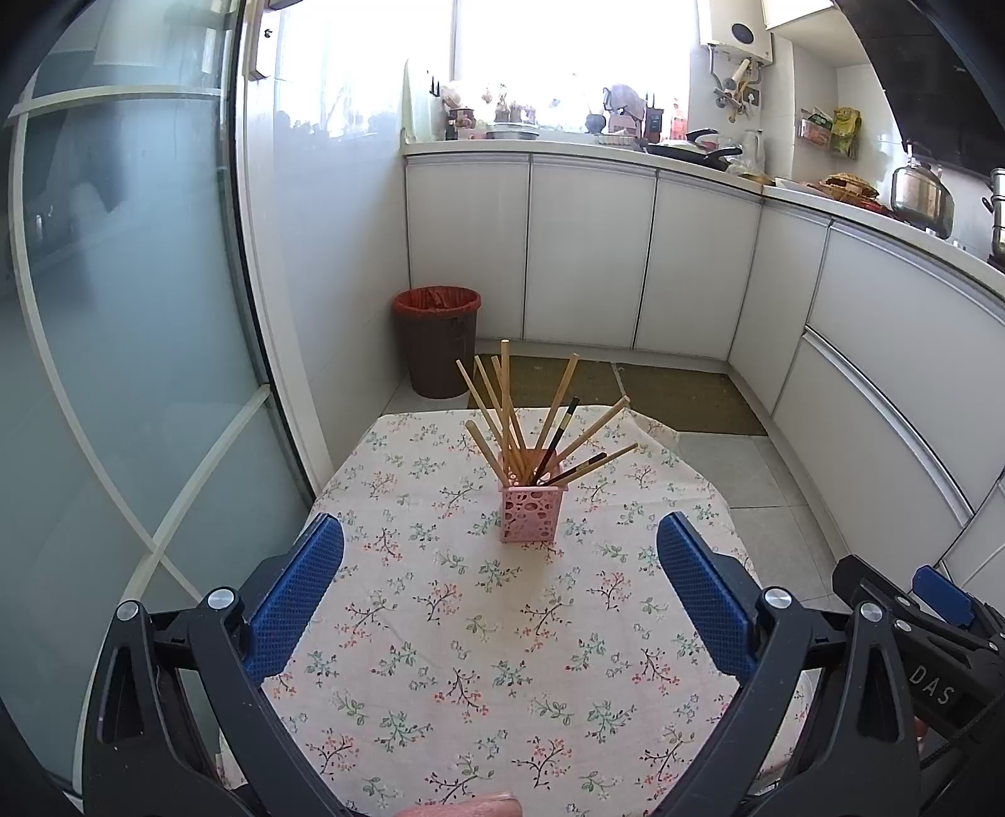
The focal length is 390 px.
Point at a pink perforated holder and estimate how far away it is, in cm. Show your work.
Position in the image: (532, 509)
Edge pixels: (501, 513), (559, 514)
Size in pixels = √((559 − 501)² + (514 − 513)²) = 58 px
True size ≈ 6.9 cm
Depth = focal length × true size ÷ size in pixels = 390 × 6.9 ÷ 58 = 46.4 cm
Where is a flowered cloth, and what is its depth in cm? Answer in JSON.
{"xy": [455, 665], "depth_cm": 33.3}
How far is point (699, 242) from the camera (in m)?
1.08
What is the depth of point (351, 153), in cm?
69.9
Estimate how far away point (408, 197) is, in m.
1.09
